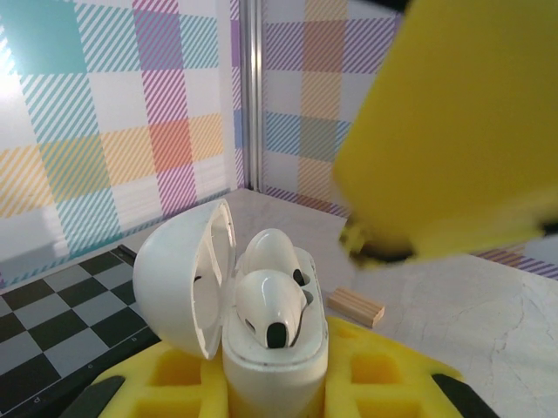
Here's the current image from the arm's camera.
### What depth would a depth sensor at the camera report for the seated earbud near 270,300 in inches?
2.4 inches

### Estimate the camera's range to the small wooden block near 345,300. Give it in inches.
15.8 inches

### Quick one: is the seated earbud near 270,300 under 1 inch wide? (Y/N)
Y

